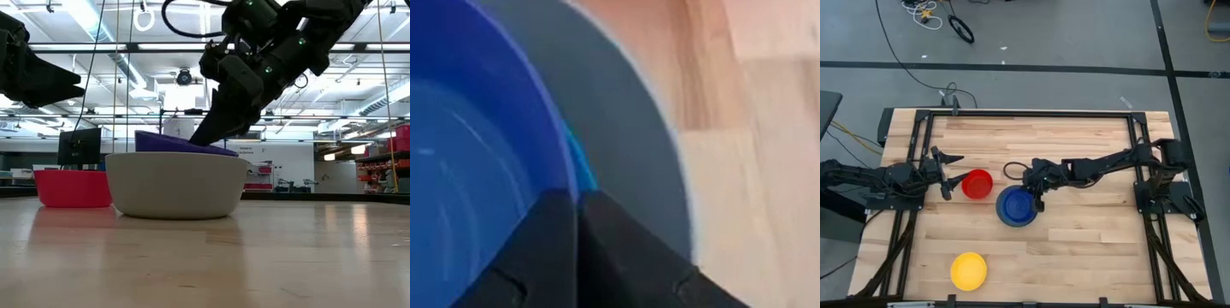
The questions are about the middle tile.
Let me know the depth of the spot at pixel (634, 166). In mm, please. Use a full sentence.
From the lens, the spot at pixel (634, 166) is about 152 mm away.

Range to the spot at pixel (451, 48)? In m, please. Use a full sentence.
From the lens, the spot at pixel (451, 48) is about 0.133 m away.

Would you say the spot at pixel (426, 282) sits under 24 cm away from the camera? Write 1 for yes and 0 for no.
1

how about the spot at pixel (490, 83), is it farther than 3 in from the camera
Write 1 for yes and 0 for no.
1

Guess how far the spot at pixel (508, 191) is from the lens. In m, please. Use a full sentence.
The spot at pixel (508, 191) lies at roughly 0.144 m from the camera.

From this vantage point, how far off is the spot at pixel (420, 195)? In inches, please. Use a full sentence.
In camera coordinates, the spot at pixel (420, 195) has a depth of 5.7 in.

